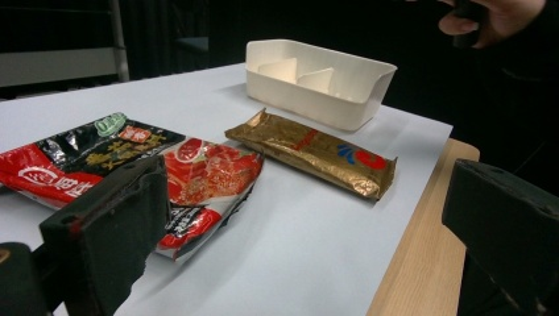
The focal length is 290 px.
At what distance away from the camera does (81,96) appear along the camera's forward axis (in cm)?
42.9

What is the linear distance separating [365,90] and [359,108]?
0.387 ft

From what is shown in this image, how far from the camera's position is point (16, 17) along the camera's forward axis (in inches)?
58.25

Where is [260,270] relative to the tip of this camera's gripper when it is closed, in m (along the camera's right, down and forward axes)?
(-0.024, 0.074, 0.093)

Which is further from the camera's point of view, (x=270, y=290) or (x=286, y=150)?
(x=286, y=150)

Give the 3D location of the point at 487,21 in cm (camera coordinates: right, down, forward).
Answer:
(22.6, -14.9, 31.0)

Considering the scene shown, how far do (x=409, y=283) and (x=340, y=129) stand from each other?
25.7 centimetres

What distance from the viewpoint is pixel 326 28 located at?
98.9 centimetres

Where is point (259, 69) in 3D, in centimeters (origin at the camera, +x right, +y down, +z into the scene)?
(-3.6, -15.4, 49.2)

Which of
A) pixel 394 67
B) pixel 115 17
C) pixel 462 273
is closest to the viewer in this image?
pixel 462 273

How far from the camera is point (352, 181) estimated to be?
29.9cm

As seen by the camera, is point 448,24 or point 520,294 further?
point 448,24

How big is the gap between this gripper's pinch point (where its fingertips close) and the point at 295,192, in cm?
18.3

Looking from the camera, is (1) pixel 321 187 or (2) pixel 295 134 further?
(2) pixel 295 134

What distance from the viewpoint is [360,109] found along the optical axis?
413 millimetres

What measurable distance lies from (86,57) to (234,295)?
1.857 meters

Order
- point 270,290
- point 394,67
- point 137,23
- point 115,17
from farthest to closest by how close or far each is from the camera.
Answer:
1. point 137,23
2. point 115,17
3. point 394,67
4. point 270,290

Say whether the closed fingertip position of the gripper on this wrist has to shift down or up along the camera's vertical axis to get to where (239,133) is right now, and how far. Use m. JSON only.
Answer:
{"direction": "up", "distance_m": 0.038}

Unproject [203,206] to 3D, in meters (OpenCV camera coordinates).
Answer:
(-0.054, 0.034, 0.203)

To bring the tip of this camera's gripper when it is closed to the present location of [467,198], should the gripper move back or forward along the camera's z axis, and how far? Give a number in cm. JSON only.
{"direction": "back", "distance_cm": 3.1}

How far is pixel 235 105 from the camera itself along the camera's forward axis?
0.479 m

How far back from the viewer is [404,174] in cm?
35.5

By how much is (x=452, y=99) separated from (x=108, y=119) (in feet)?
2.321

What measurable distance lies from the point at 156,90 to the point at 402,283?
1.524ft

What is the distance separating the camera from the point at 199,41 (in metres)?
1.856

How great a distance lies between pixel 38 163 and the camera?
0.245m

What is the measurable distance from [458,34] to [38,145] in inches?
17.37
